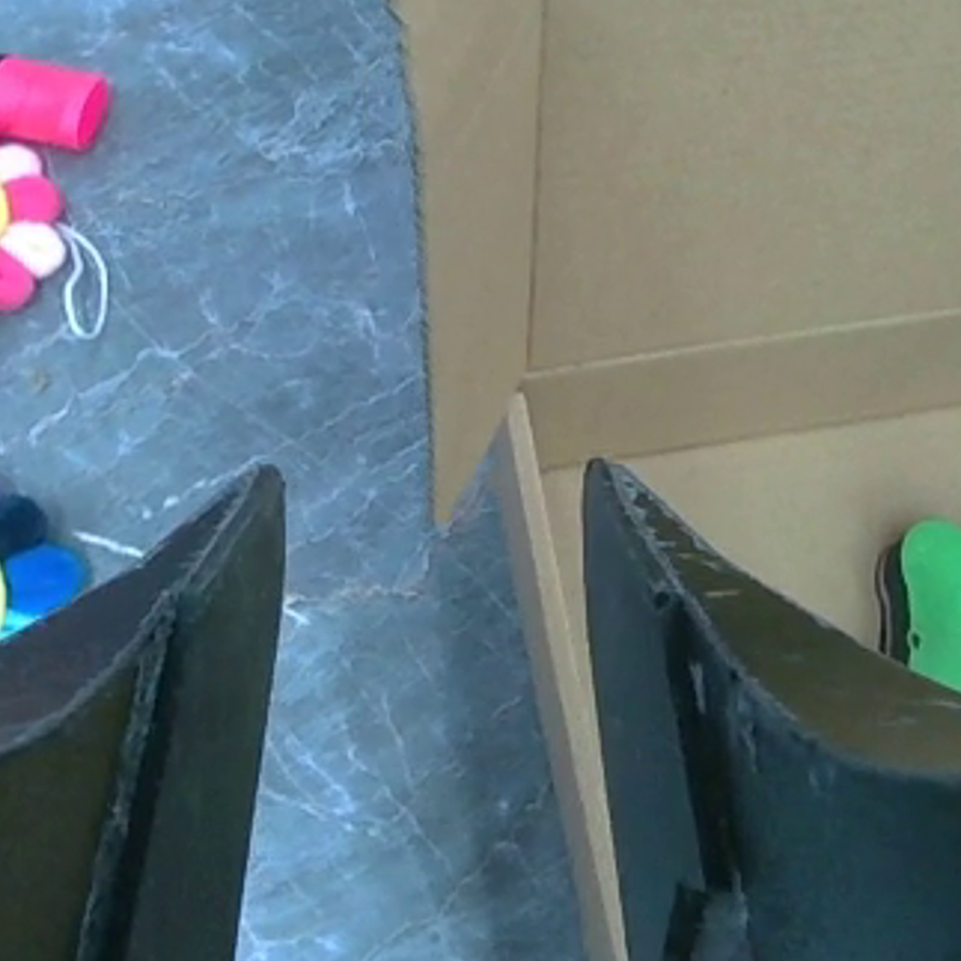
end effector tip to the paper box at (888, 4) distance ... 0.126 metres
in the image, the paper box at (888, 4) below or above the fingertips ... above
